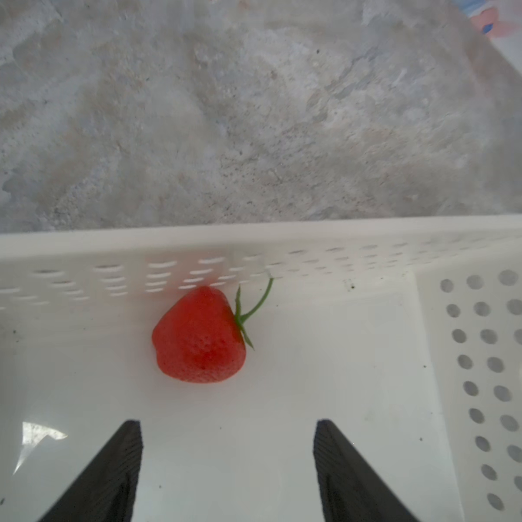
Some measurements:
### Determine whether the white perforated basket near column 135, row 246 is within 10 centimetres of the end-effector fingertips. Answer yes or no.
Yes

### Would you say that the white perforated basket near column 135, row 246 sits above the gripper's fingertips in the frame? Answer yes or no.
Yes

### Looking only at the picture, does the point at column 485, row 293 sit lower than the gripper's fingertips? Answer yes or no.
No

